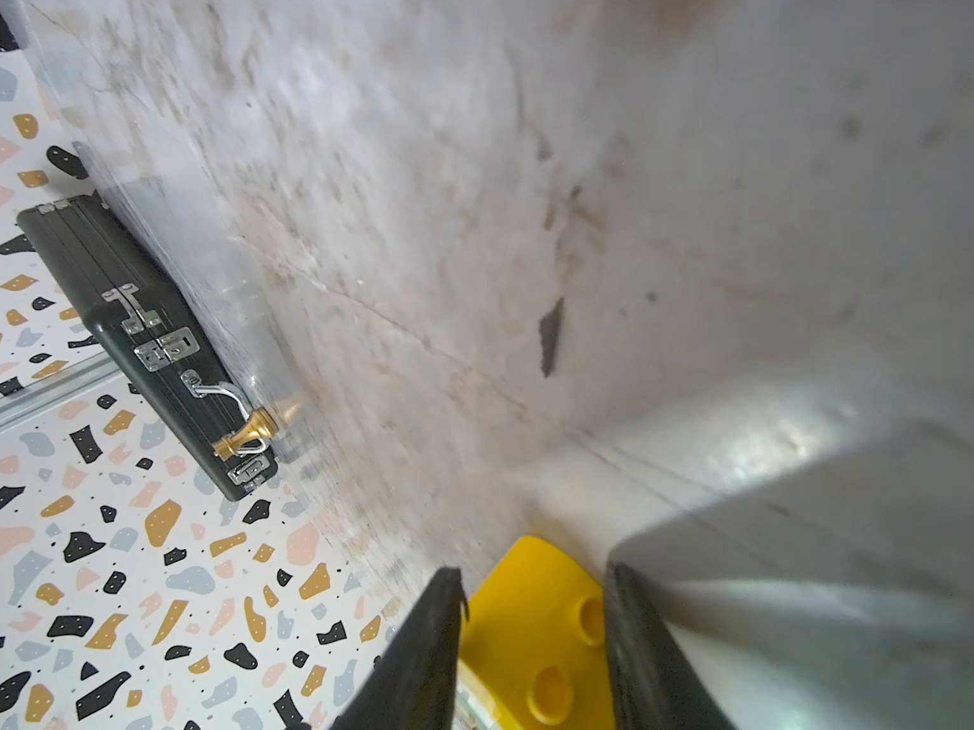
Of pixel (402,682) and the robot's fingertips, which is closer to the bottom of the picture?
pixel (402,682)
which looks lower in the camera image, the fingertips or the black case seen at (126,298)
the fingertips
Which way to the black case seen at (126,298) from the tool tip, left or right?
left
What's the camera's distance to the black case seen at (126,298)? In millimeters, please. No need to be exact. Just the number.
352
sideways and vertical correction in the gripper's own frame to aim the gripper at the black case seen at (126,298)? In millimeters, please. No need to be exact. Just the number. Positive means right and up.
-340, -37
